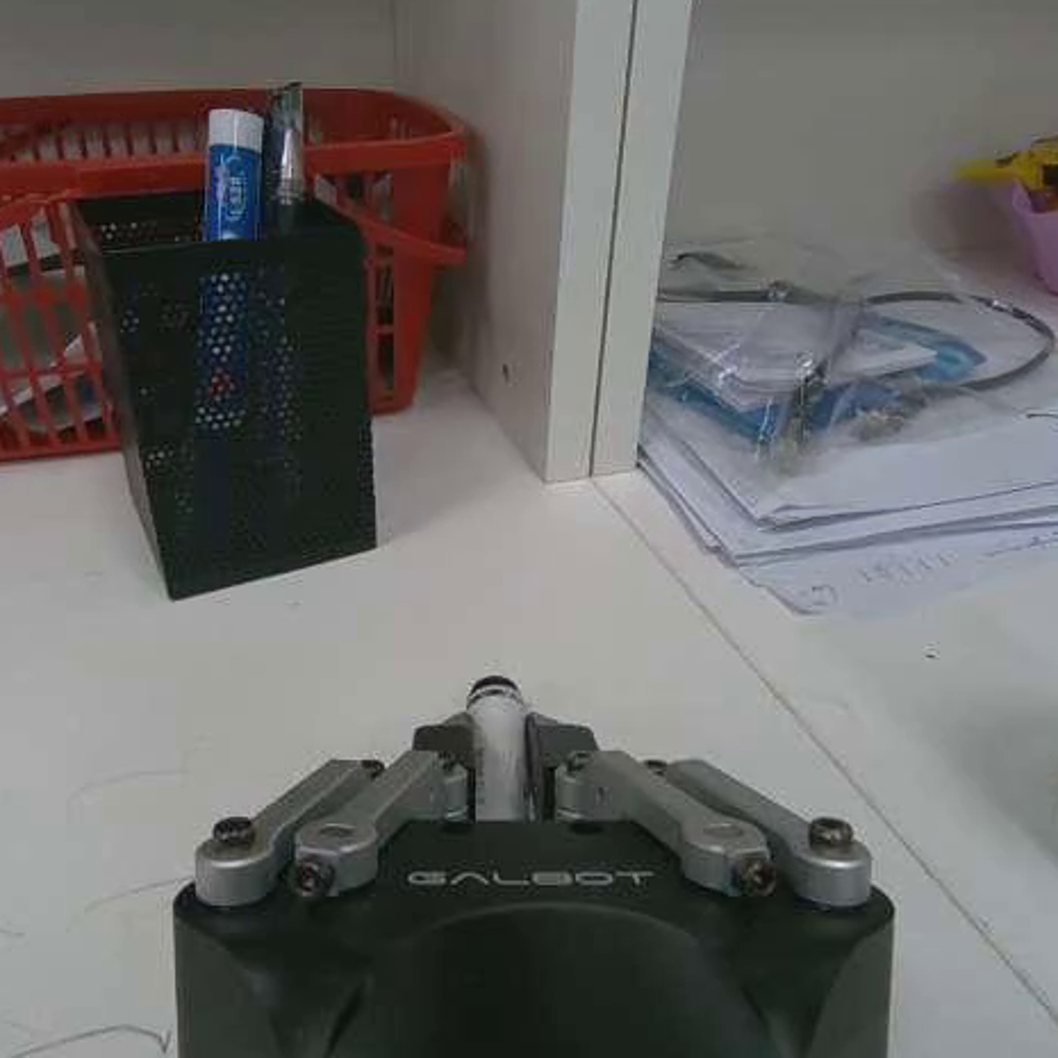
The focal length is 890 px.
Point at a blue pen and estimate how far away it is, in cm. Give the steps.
Location: (235, 169)
Edges: (206, 174), (263, 176)
Apparent size = √((263 - 206)² + (176 - 174)²) = 57 px
True size ≈ 1.7 cm
Distance from the camera = focal length · true size / apparent size = 890 · 1.7 / 57 = 26.5 cm
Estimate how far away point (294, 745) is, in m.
0.231
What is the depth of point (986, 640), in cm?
26.7
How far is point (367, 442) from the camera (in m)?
0.284
